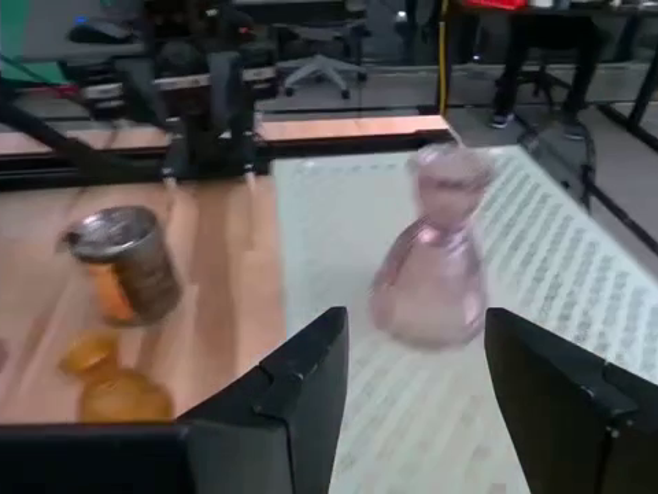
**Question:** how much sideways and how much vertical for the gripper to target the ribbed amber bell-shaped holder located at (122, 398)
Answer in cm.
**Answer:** 20.1 cm to the left, 15.8 cm down

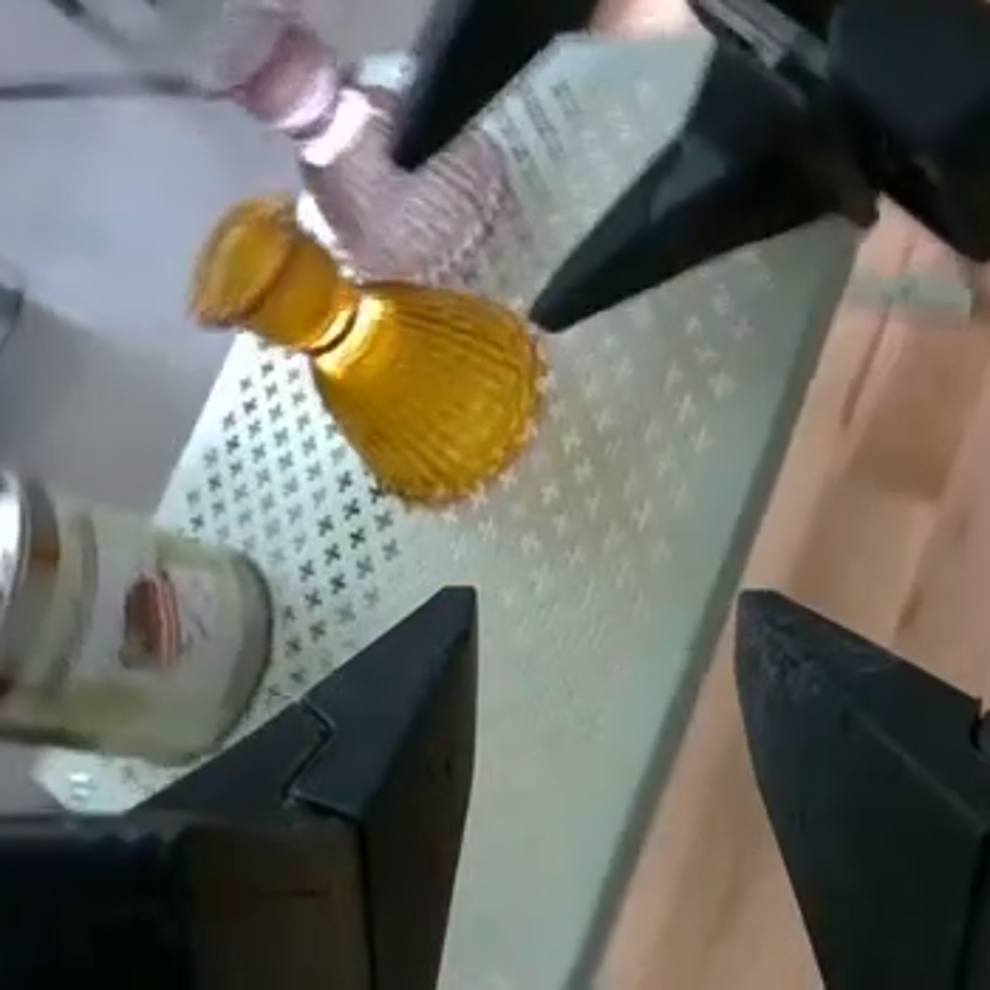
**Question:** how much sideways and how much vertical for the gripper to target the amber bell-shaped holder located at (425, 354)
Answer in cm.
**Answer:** 3.8 cm to the left, 0.3 cm up

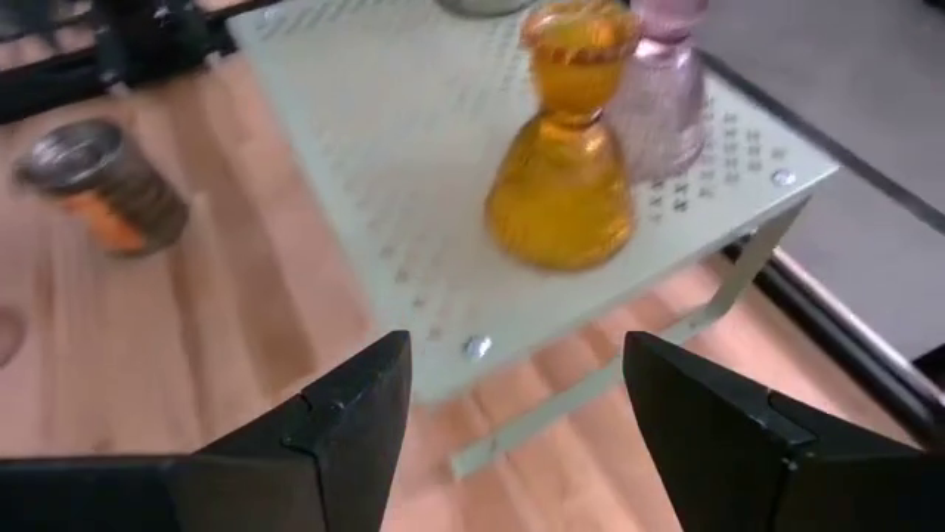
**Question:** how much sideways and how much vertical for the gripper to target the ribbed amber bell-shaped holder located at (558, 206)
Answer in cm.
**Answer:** 1.9 cm to the right, 1.2 cm up

